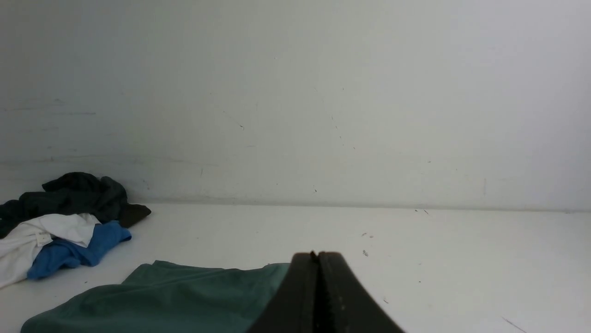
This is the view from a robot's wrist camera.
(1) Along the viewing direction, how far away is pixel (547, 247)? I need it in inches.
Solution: 27.5
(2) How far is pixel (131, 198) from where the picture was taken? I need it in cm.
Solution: 101.3
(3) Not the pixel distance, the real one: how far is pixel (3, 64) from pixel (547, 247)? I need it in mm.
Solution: 1129
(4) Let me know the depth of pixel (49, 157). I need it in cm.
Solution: 99.0
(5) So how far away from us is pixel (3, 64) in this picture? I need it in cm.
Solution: 90.2
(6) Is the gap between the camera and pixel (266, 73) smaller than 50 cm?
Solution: No.
